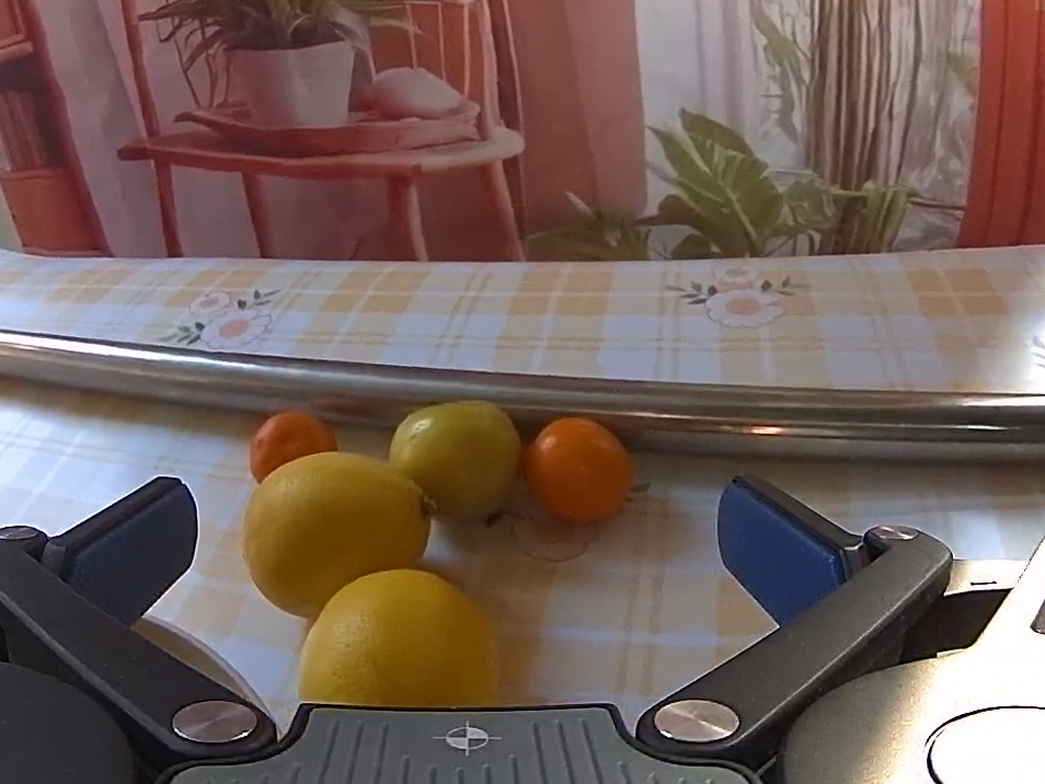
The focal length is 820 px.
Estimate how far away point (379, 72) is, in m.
0.723
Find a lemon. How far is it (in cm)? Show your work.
Pixel: (461, 451)
Edges: (419, 409), (505, 497)
Span in pixels = sqrt((505 - 419)^2 + (497 - 409)^2) = 123 px
Physical span ≈ 4.3 cm
Depth = focal length * physical span / span in pixels = 820 * 4.3 / 123 = 28.7 cm
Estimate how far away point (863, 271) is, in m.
0.400
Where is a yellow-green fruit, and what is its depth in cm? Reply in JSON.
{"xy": [328, 520], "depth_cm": 23.9}
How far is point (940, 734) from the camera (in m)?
0.049
